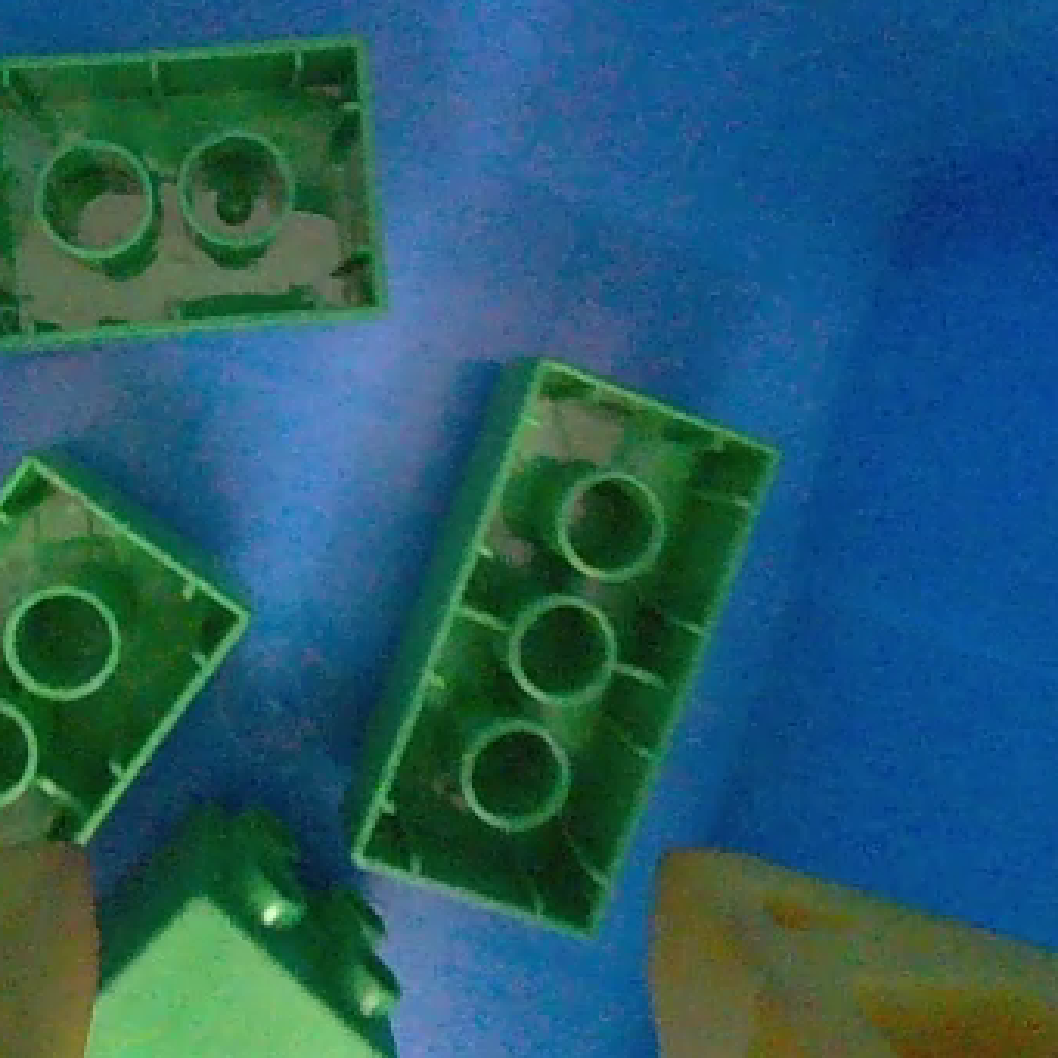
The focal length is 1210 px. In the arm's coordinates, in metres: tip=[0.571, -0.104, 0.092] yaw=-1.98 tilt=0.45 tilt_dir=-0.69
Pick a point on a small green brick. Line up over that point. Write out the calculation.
Small green brick: at (231, 1031)
Spot straight below the gripper: (298, 701)
Error right in the picture ≈ -0.010 m
Error up in the picture ≈ -0.029 m
Picture right, in the arm's axes = (cos(yaw), sin(yaw)) = (cos(-1.98), sin(-1.98)) = (-0.398, -0.917)
Picture up, in the arm's axes = (-sin(yaw), cos(yaw)) = (0.917, -0.398)
Move = error right × picture right + error up × picture up = -0.010 × (-0.398, -0.917) + (-0.029) × (0.917, -0.398) = (-0.023, 0.021) m
Goal = tip + move = (0.571, -0.104) + (-0.023, 0.021) = (0.548, -0.083) m
Length of the move = √((-0.023)² + 0.021²) = 0.031 m
Lined up before moving (within 0.02 m)? 0.031 ≥ 0.02, so no
